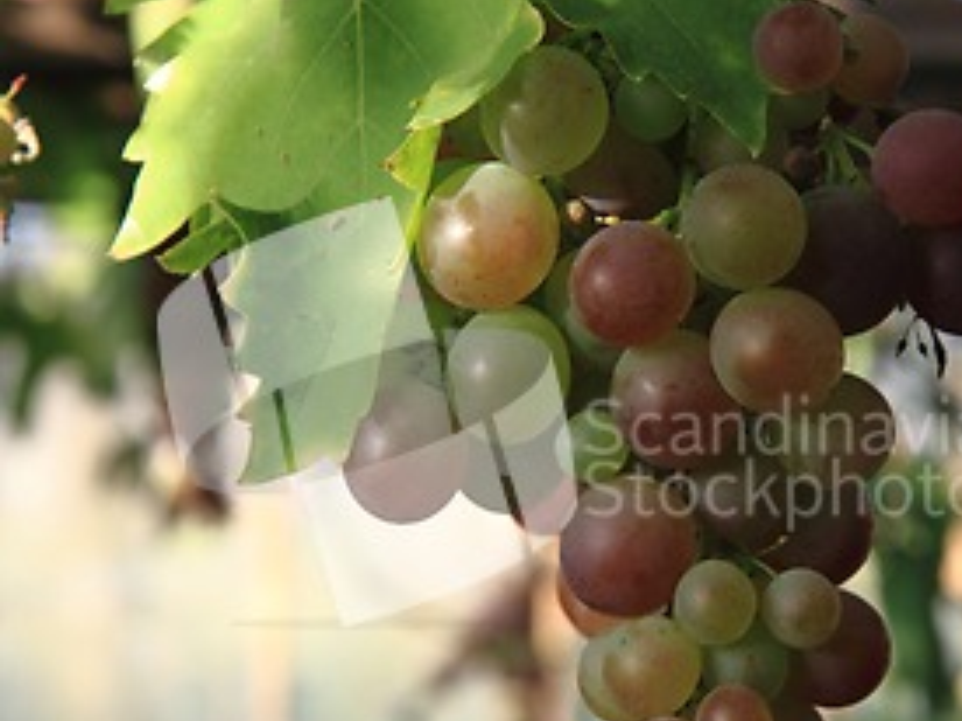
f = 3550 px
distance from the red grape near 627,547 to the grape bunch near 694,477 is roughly 2cm
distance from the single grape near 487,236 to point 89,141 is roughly 112cm
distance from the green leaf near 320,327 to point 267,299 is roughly 1cm
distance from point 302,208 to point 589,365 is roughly 5cm
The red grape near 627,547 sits 56cm from the camera.
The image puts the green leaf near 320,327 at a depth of 56cm.
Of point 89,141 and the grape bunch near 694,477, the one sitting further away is point 89,141.
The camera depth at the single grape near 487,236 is 55cm.
